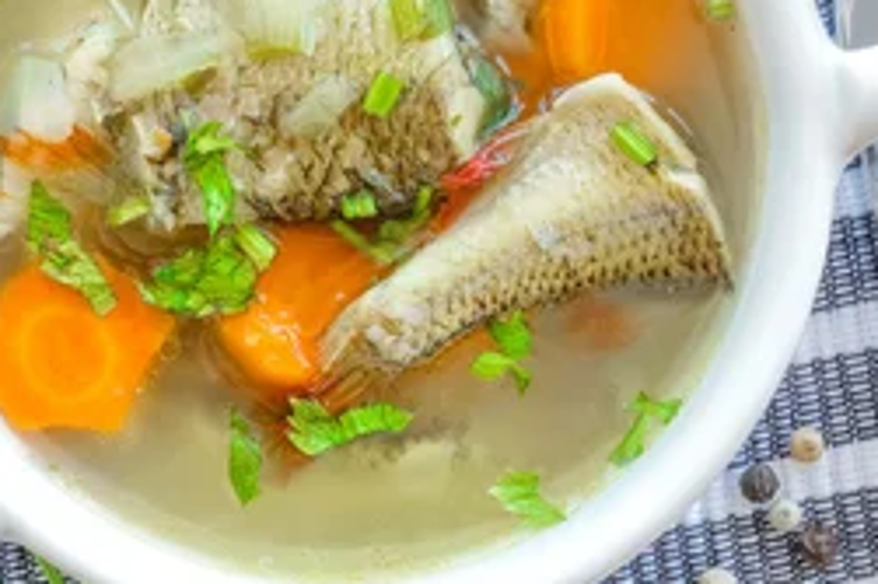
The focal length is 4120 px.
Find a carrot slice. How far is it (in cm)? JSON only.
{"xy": [71, 354], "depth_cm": 46.3}
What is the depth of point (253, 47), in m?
0.46
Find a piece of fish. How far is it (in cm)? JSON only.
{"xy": [547, 236], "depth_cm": 46.4}
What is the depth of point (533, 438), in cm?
46.7
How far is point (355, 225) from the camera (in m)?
0.47
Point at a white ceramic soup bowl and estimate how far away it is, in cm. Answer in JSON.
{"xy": [774, 257], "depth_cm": 45.0}
